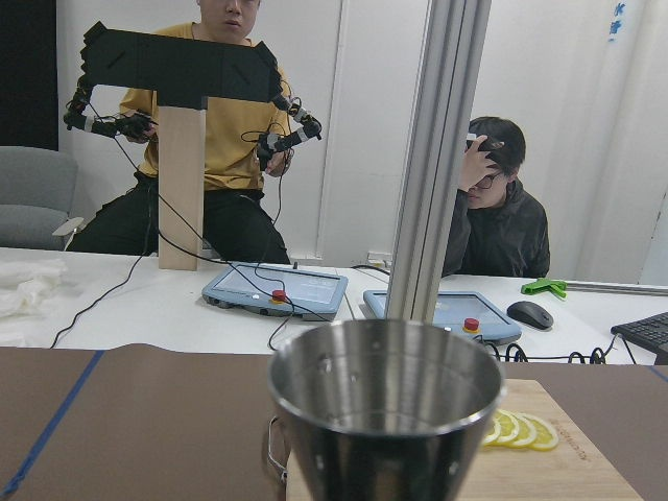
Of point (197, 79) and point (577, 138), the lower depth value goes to point (197, 79).
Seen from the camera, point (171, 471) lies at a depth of 44.1 centimeters.
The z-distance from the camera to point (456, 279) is 138.3 centimeters.
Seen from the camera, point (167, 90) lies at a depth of 109.7 centimeters.
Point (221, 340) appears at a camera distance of 89.3 centimeters.
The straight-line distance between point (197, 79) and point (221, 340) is 59.8 centimeters.
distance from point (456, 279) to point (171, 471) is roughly 107.2 centimeters
